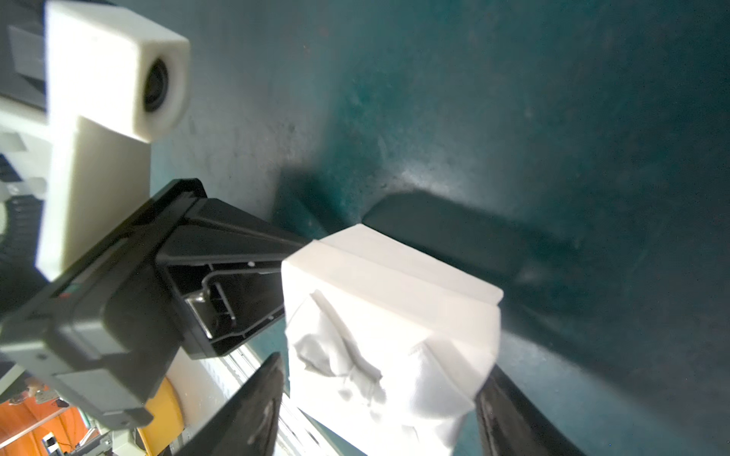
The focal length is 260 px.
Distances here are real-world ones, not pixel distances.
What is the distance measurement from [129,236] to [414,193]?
13.5 cm

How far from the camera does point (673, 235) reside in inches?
2.80

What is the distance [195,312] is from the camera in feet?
0.398

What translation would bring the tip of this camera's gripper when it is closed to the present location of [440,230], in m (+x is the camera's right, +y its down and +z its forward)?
(0.029, -0.048, 0.014)

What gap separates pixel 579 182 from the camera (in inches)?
3.14

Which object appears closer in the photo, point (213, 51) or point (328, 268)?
point (328, 268)

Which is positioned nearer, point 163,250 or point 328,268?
point 328,268

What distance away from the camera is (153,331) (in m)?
0.112

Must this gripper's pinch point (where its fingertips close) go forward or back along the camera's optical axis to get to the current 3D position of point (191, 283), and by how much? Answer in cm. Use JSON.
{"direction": "forward", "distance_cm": 2.4}

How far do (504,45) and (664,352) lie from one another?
102 millimetres

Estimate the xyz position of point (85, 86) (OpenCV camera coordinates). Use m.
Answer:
(-0.098, -0.043, 0.087)

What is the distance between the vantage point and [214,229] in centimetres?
12.7

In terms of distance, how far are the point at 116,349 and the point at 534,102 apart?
166mm

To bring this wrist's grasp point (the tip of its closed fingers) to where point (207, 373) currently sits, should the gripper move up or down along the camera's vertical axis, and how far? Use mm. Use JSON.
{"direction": "down", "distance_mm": 146}

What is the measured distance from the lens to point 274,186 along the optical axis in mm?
165

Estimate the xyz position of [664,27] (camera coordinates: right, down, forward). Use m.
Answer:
(0.072, -0.045, 0.063)

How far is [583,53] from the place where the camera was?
0.072 meters

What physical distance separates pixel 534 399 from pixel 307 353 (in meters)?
0.094

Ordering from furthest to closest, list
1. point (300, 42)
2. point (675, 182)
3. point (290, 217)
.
point (290, 217)
point (300, 42)
point (675, 182)

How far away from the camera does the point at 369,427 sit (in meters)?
0.090

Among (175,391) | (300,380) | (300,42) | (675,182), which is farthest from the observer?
(175,391)

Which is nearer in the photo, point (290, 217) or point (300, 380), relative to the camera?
point (300, 380)

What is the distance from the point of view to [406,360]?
3.02 inches

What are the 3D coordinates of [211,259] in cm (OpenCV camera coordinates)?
(-7.2, 1.5, 11.4)

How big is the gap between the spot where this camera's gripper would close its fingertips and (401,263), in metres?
0.038

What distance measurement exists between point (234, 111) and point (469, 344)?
0.182 metres

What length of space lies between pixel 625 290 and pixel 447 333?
59 mm
